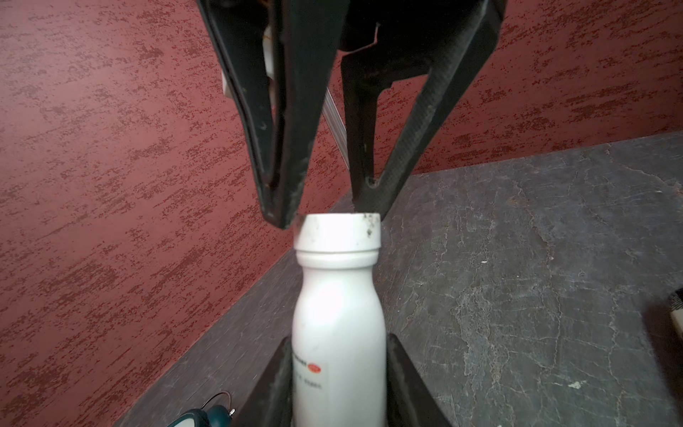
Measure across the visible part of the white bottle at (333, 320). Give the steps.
True size: about 3.0 cm
Opposite edges: (293, 320), (383, 320)
Size in the image = 383 - 293 = 90 px
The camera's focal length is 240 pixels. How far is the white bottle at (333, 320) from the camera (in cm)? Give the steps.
Distance = focal length * true size / size in the image = 240 * 3.0 / 90 = 8.0 cm
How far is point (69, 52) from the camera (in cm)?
37.7
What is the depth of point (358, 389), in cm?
7.3
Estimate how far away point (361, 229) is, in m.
0.075
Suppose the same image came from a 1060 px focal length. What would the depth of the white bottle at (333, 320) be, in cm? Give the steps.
Distance = focal length * true size / size in the image = 1060 * 3.0 / 90 = 35.3 cm
